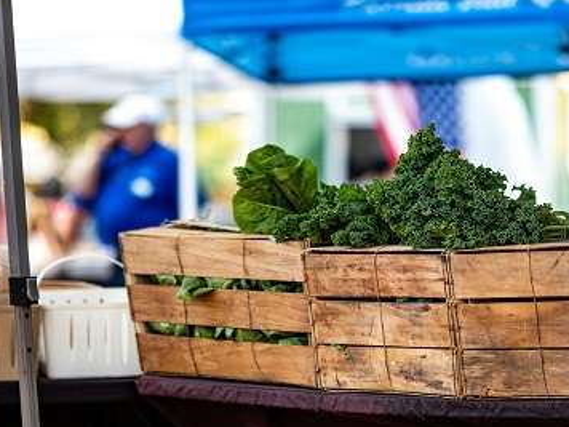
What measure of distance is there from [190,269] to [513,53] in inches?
169

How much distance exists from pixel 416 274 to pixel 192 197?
563 centimetres

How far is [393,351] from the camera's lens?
4526 mm

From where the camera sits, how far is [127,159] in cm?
1051

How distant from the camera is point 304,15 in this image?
6602mm

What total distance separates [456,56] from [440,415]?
15.4 ft

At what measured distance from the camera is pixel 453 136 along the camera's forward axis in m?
11.8

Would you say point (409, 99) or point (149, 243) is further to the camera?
point (409, 99)

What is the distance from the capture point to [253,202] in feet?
16.1

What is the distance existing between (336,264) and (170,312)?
2.40 ft

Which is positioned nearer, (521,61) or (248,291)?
(248,291)

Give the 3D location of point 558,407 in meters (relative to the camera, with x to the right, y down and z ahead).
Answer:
(0.74, 0.52, 4.28)

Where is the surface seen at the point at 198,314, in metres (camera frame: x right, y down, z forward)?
(-0.27, 0.31, 4.97)

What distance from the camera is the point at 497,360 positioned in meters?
4.35

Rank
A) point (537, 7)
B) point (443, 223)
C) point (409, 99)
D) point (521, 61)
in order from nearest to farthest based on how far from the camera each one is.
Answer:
point (443, 223)
point (537, 7)
point (521, 61)
point (409, 99)

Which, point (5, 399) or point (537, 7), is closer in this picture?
point (5, 399)

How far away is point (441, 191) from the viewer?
14.5 feet

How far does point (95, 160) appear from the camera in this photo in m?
11.9

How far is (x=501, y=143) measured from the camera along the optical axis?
12433 mm

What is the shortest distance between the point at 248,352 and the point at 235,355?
6cm

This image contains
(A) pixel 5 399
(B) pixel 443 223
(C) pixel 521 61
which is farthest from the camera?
(C) pixel 521 61

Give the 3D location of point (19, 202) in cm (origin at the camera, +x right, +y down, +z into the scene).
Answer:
(-73, -3, 440)

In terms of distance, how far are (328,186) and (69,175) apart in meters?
27.8
